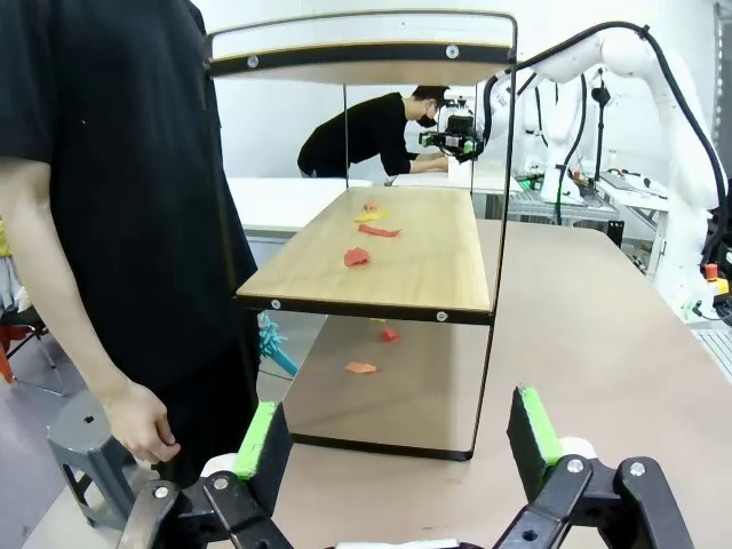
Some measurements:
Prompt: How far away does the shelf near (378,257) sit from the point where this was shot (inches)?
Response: 15.1 in

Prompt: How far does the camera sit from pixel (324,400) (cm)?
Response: 43.7 cm

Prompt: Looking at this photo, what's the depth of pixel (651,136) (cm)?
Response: 285.5 cm

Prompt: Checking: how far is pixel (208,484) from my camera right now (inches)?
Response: 3.6 in

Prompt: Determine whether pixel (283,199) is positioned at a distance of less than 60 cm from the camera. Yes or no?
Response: No

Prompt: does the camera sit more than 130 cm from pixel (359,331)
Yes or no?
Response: No

